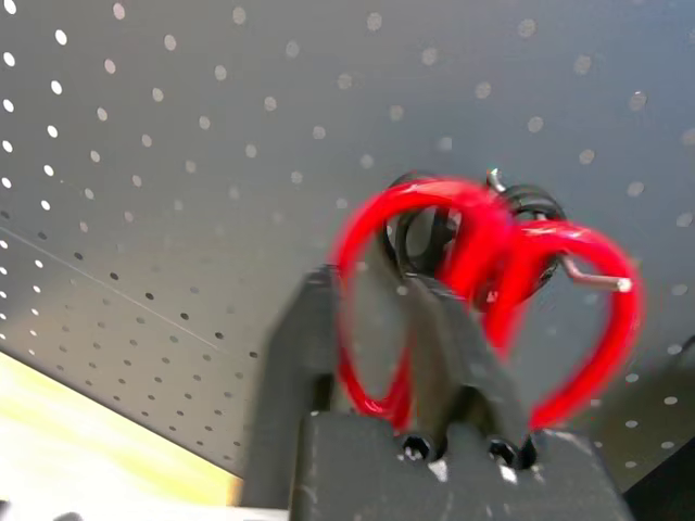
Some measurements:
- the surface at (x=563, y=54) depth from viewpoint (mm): 149
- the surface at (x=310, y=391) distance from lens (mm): 76
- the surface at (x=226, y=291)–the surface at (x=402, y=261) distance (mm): 120
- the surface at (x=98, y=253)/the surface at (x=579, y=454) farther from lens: surface at (x=98, y=253)
